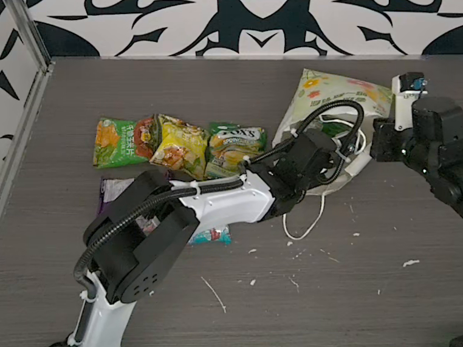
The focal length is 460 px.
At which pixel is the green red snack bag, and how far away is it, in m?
(120, 142), 1.024 m
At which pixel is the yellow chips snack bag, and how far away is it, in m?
(181, 146), 0.978 m
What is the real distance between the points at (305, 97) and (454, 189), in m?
0.407
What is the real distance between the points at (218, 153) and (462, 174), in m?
0.541
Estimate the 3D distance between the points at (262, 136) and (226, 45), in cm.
32.8
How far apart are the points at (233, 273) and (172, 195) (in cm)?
41.0
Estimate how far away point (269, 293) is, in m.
0.856
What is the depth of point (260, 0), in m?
1.142
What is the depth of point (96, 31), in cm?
121.2
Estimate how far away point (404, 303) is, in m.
0.844
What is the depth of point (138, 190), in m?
0.530
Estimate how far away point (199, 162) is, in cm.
99.0
